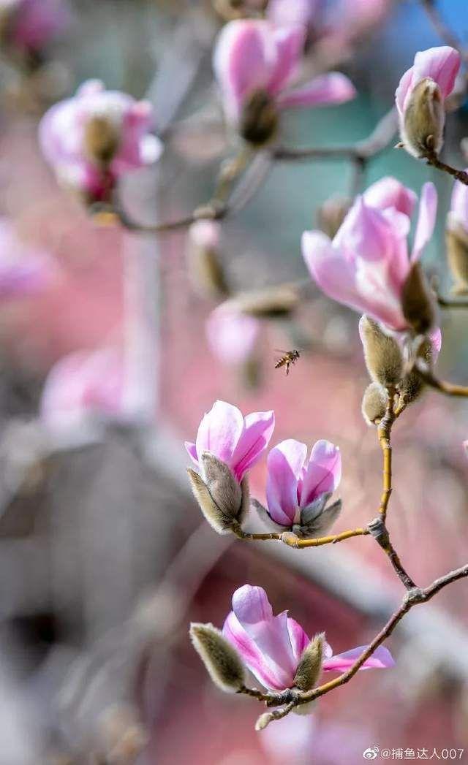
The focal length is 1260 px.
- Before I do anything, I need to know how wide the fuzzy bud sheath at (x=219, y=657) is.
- 1.2 cm
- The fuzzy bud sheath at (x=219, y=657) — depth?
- 45.5 cm
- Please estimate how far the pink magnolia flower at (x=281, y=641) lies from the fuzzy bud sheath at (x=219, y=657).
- 2.3 cm
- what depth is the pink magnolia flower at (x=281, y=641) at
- 45.4 cm
